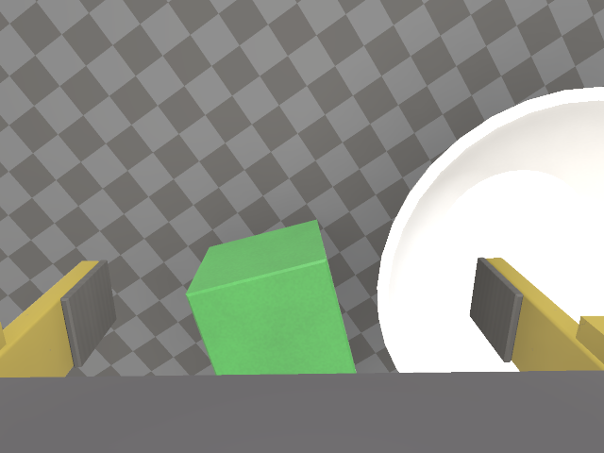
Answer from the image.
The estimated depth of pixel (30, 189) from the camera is 0.135 metres.
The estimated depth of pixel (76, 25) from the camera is 0.122 metres.
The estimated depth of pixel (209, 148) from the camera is 0.133 metres.
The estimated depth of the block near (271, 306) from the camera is 0.109 metres.
